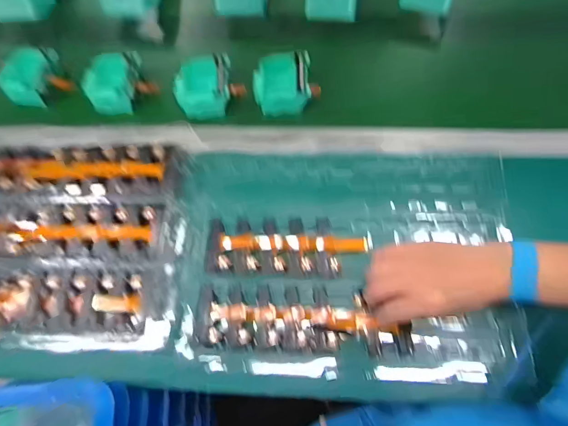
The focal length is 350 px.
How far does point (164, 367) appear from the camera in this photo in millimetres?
399

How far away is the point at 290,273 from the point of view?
41.5 cm

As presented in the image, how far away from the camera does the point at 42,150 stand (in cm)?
50.4

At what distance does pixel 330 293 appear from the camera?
39.8 centimetres

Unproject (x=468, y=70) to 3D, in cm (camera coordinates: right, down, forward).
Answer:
(44.7, -34.6, 80.9)

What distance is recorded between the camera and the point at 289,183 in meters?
0.458

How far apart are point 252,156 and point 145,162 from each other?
0.442 feet

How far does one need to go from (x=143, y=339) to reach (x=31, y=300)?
0.144m

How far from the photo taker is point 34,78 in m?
0.565

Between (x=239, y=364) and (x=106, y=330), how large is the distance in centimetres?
15.2

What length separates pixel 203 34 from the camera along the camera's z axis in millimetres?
624

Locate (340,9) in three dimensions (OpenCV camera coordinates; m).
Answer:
(0.091, -0.321, 0.547)

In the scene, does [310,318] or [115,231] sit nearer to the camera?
[310,318]

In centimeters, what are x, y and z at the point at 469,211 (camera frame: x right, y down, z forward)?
(22.3, -0.1, 40.2)

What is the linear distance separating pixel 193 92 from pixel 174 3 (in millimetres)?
246

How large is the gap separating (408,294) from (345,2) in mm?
467

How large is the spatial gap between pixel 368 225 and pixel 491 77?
0.593m

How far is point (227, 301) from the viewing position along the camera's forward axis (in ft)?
1.361

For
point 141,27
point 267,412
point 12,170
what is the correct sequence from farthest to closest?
point 141,27 > point 267,412 > point 12,170

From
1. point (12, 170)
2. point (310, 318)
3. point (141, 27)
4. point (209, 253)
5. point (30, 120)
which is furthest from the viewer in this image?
point (30, 120)

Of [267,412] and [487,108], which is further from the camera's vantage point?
[487,108]

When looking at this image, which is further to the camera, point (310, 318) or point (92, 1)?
point (92, 1)

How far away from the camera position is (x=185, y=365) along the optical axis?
15.71 inches
